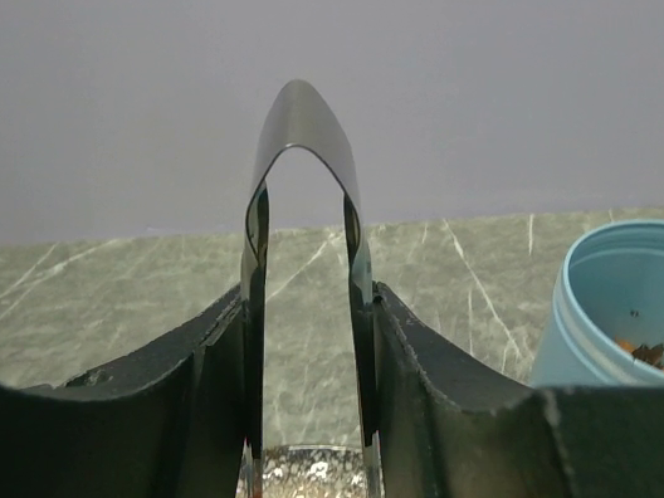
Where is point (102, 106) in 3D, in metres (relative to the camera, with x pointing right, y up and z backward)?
(-0.212, 0.132, -0.449)

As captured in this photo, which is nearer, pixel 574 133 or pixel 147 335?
pixel 147 335

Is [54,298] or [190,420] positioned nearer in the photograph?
[190,420]

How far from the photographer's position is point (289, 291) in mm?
453

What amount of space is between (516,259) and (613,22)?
0.22m

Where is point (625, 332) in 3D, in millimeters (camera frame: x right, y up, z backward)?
(182, -52, -304)

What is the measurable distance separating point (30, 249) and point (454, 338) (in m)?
0.45

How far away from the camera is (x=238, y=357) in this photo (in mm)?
114

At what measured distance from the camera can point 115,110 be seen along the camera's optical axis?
0.45 meters

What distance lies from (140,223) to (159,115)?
130 mm

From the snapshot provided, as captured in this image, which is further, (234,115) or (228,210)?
(228,210)

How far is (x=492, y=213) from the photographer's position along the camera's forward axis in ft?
1.69

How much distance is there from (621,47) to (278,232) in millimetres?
358

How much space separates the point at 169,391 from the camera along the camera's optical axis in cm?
7.0

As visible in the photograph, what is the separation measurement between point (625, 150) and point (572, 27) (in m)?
0.14

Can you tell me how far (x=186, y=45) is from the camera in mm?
413

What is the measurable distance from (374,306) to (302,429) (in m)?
0.25

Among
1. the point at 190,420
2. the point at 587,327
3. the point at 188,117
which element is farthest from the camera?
the point at 188,117

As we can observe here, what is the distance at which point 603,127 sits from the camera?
1.494 feet

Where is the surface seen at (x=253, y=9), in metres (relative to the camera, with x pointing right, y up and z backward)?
(-0.064, 0.195, -0.393)

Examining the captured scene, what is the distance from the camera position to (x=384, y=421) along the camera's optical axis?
0.10m

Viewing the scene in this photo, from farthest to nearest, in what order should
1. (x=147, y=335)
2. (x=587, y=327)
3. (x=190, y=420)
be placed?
(x=147, y=335) > (x=587, y=327) > (x=190, y=420)

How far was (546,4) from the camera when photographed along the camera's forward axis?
1.268 feet
